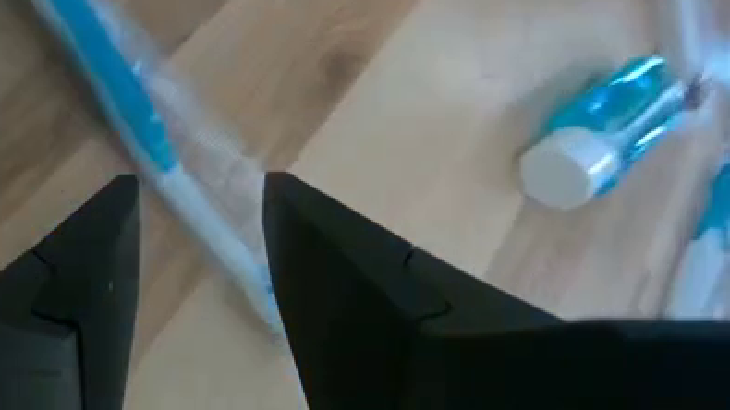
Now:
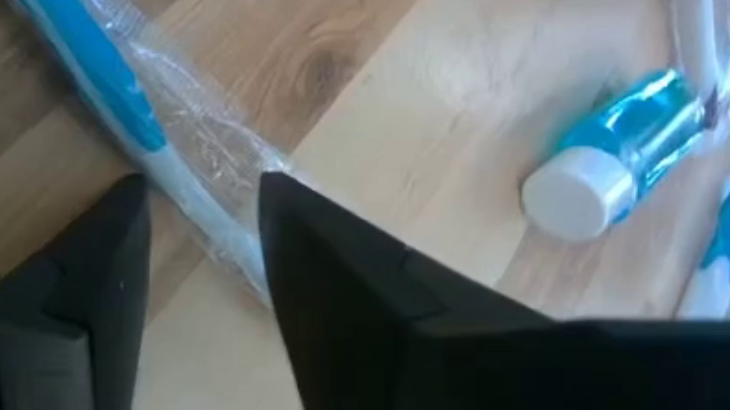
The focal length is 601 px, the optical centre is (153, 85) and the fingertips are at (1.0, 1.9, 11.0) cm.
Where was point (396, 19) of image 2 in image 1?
[399, 20]
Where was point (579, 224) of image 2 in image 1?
[568, 195]
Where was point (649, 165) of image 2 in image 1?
[631, 142]
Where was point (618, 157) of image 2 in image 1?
[603, 136]
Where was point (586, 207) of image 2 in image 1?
[574, 180]
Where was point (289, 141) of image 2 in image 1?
[308, 129]
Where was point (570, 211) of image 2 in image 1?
[559, 184]
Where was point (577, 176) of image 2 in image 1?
[566, 153]
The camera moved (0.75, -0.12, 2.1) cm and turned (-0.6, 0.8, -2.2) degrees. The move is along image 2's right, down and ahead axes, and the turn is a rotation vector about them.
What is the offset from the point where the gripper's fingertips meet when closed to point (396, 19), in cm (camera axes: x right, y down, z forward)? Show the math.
Match in image 1: (399, 20)
Lens distortion: small
Without the rotation = (399, 20) rotated by (0.6, -0.8, 2.2) degrees = (392, 23)
Shift in x = 392 - 396 = -4 px, too small to triangulate
Estimated depth: about 12.8 cm
Right of the camera = (x - centre x) * depth / focal length = (396 - 153) * 12.8 / 601 = 5.2 cm
Down from the camera = (y - centre y) * depth / focal length = (19 - 85) * 12.8 / 601 = -1.4 cm
Offset = (right, down, depth) - fingertips = (5.2, -1.4, 12.8) - (1.0, 1.9, 11.0) = (4.2, -3.3, 1.8) cm
Between the fingers? no
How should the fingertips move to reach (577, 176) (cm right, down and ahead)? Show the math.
Match in image 1: (566, 153)
Lens distortion: small
Without the rotation = (566, 153) rotated by (0.6, -0.8, 2.2) degrees = (551, 161)
Shift in x = 551 - 577 = -26 px
Pixels from centre = 551 - 153 = 398 px
Depth = (focal length * move right - pixels from centre * move ahead) / shift = (601 * 0.75 - 398 * 2.1) / (-26) = (450.75 - 835.8) / (-26) = -385.05 / (-26) = 14.8 cm
Right of the camera: about 10.6 cm
Down from the camera: about 2.3 cm
Offset = (right, down, depth) - fingertips = (10.6, 2.3, 14.8) - (1.0, 1.9, 11.0) = (9.6, 0.4, 3.8) cm
Between the fingers? no
